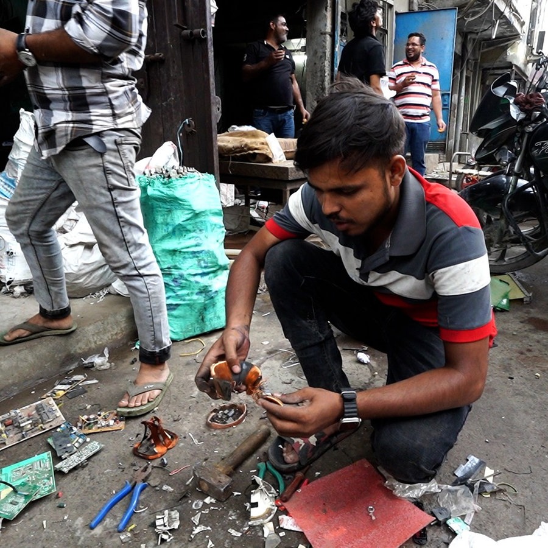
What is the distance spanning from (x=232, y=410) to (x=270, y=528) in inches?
25.9

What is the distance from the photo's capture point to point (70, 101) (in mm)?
1770

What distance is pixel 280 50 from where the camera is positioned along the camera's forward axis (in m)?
4.66

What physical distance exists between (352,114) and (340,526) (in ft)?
4.34

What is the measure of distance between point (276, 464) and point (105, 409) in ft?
2.99

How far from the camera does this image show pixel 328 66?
598 cm

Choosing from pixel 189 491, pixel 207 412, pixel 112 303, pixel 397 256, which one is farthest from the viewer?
pixel 112 303

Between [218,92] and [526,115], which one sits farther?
[218,92]

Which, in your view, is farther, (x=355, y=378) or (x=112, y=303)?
(x=112, y=303)

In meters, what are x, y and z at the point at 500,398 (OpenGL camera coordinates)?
(1.14, -0.63, -2.22)

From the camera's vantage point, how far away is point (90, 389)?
228 centimetres

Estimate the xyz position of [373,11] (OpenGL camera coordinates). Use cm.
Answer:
(103, 271, -456)

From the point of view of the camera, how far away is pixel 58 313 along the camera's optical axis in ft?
7.80

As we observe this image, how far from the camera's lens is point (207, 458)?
1820 millimetres

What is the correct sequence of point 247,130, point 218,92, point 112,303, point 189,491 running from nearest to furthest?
1. point 189,491
2. point 112,303
3. point 247,130
4. point 218,92

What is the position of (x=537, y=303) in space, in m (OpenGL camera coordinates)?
(2.04, -0.23, -3.41)

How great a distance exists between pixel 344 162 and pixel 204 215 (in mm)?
1602

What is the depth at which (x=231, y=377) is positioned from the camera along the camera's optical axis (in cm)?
146

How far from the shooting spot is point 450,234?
1.29m

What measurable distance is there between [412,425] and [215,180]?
2185 millimetres

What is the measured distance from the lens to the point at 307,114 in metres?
5.54

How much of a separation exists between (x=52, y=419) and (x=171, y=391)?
1.80 ft

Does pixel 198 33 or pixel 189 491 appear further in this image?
pixel 198 33
